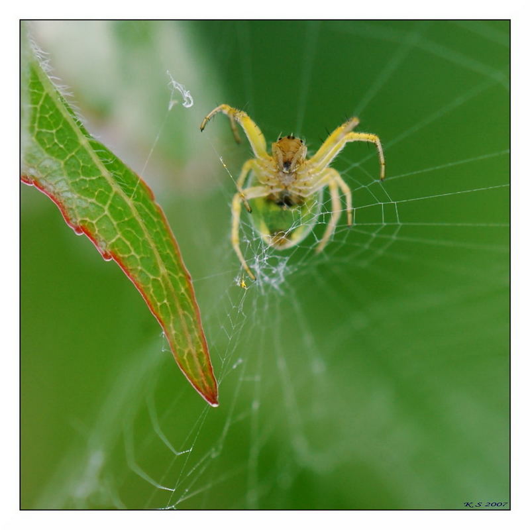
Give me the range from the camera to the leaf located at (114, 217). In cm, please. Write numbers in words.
four centimetres

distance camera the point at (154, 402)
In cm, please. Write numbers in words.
five centimetres

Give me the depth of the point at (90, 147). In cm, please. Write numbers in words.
four centimetres

